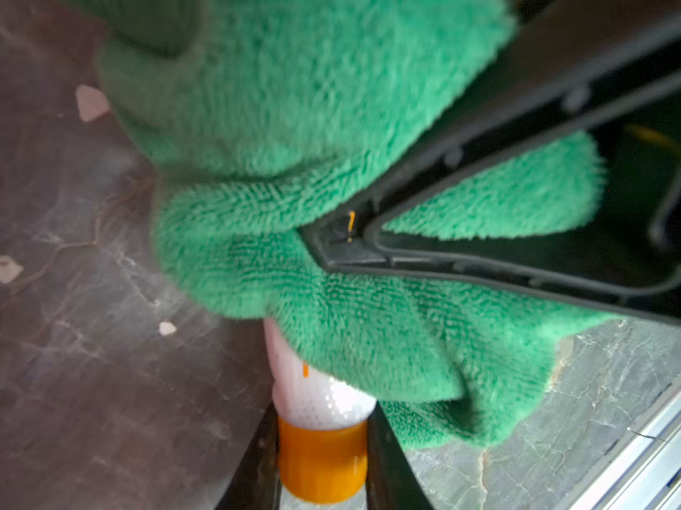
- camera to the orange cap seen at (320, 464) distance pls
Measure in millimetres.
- About 80 millimetres from the camera.
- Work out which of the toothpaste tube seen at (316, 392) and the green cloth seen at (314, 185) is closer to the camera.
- Going with the green cloth.
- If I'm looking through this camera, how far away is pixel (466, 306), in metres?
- That's 0.069 metres.
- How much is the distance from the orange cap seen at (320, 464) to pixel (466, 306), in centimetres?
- Straight line: 5.7 centimetres.
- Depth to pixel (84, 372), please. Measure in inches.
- The camera is 3.1 inches from pixel (84, 372).
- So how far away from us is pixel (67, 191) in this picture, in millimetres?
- Somewhere near 75 millimetres.
